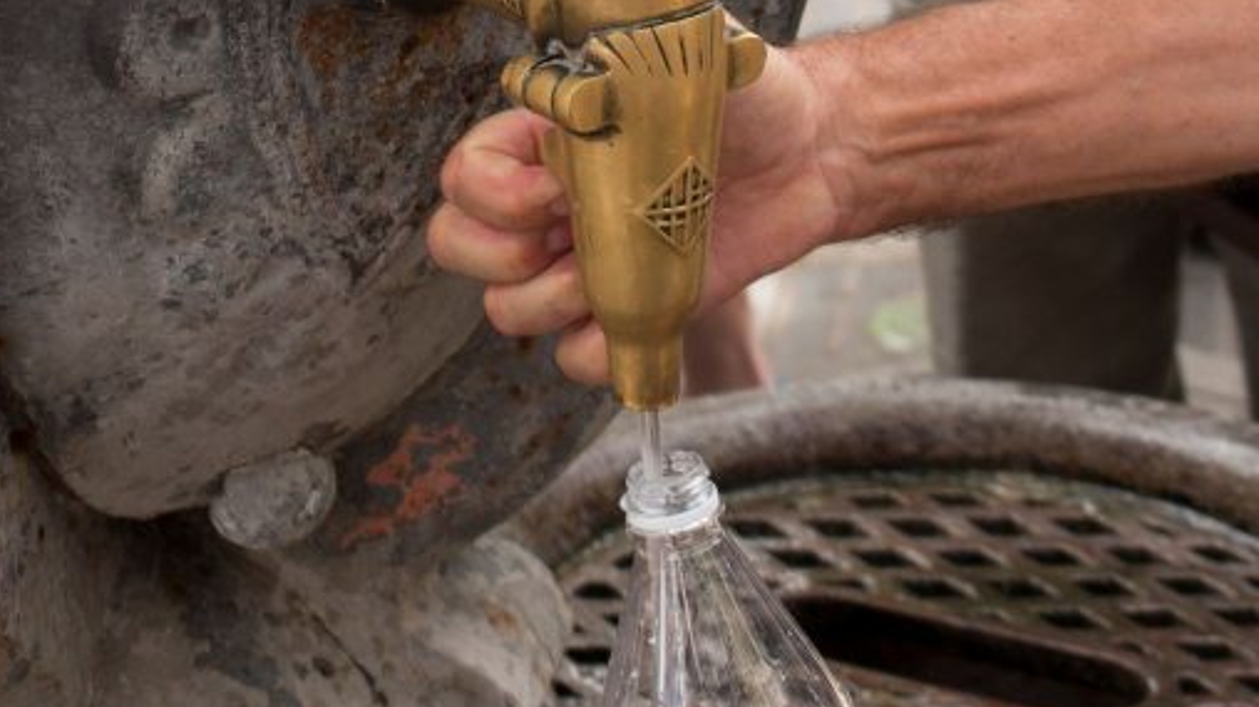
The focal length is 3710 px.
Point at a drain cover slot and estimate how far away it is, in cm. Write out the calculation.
Location: (967, 658)
Endpoints: (790, 611), (1146, 698)
Apparent span = √((1146 - 790)² + (698 - 611)²) = 366 px
Physical span ≈ 17.9 cm
Depth = focal length × physical span / apparent span = 3710 × 17.9 / 366 = 181.4 cm
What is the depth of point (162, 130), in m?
1.301
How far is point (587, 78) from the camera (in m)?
1.217
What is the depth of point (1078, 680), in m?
1.792
